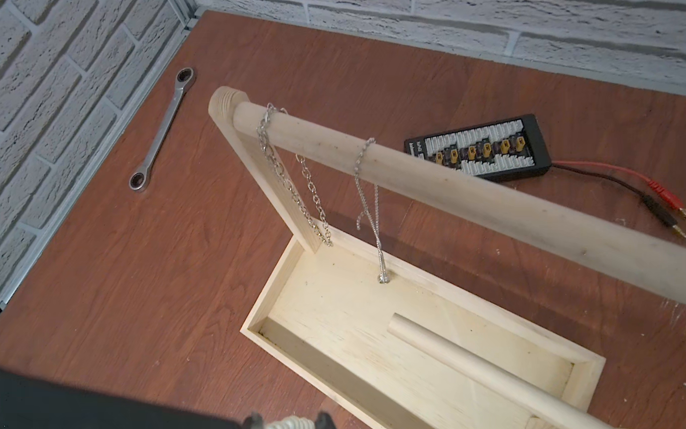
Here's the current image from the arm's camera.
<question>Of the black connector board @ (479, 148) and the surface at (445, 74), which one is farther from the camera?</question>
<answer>That would be the surface at (445, 74).</answer>
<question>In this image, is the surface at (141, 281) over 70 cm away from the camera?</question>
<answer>no</answer>
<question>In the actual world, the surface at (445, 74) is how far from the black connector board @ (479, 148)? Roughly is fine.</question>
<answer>Roughly 13 cm in a straight line.</answer>
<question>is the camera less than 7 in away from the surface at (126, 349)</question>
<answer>no</answer>
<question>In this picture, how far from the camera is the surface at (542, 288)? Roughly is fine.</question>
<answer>Somewhere near 38 cm.</answer>
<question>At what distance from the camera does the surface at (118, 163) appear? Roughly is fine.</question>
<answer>Roughly 53 cm.</answer>
